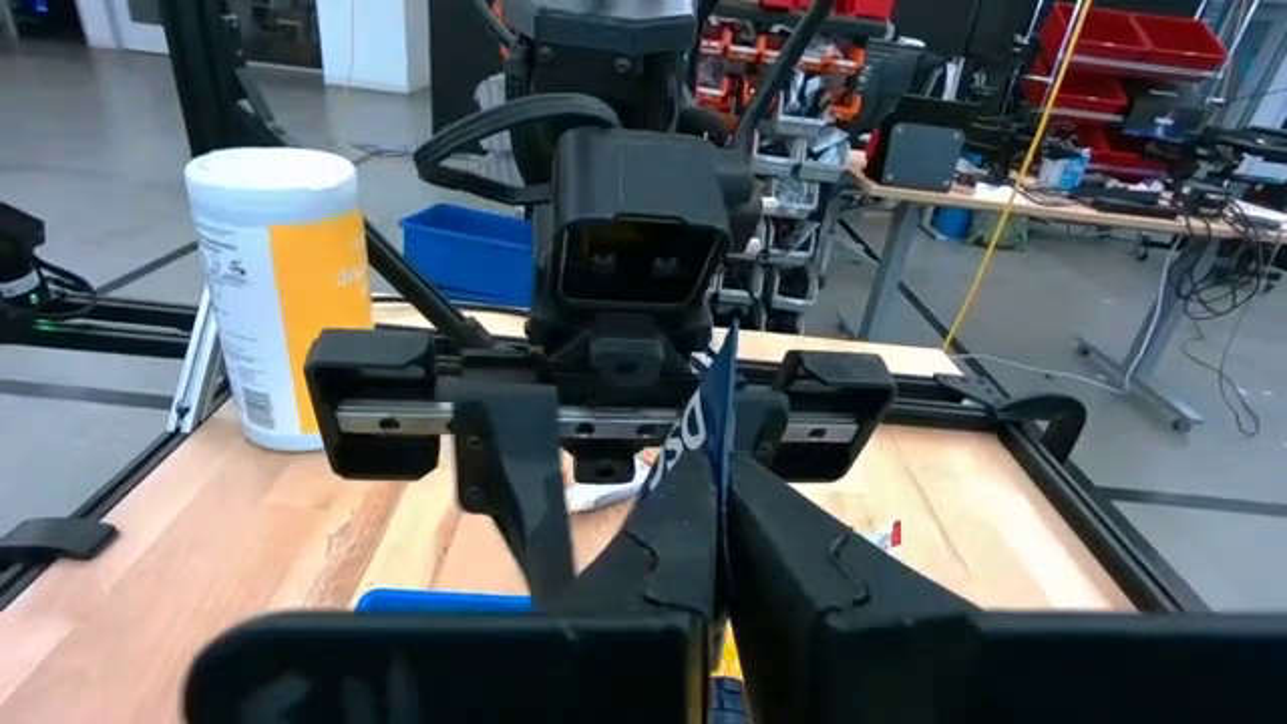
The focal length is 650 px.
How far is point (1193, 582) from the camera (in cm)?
171.5
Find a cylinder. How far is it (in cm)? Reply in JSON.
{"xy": [270, 194], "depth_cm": 41.6}
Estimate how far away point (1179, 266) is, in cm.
240.0
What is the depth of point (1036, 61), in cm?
393.1
